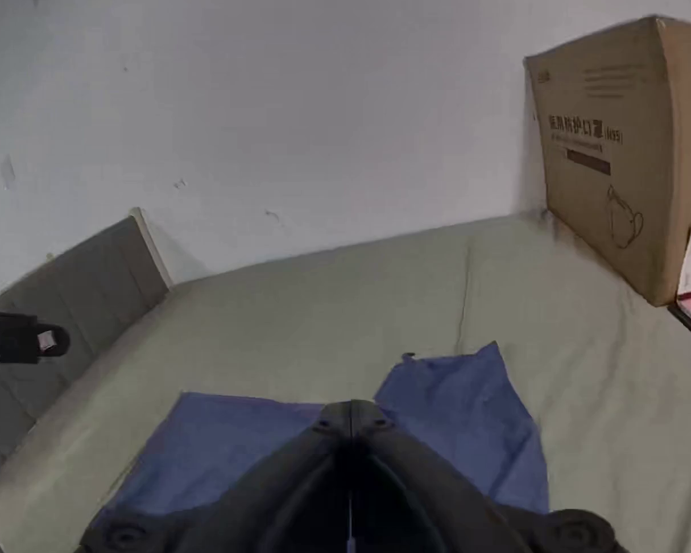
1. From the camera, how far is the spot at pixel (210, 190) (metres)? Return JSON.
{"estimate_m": 1.088}
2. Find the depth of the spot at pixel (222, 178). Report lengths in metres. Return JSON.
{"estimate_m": 1.060}
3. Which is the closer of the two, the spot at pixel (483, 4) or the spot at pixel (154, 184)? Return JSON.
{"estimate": "spot at pixel (483, 4)"}
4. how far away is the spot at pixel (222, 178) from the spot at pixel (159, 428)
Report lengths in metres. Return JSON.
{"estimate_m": 0.851}
